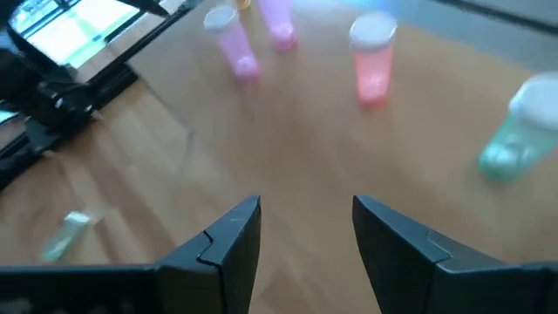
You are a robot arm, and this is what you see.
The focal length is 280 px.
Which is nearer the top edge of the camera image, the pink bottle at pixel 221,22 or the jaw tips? the pink bottle at pixel 221,22
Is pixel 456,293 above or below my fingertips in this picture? below
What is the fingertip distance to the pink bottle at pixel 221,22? 0.168 metres
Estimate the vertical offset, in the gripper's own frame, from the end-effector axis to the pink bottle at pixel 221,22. 0.076 metres up
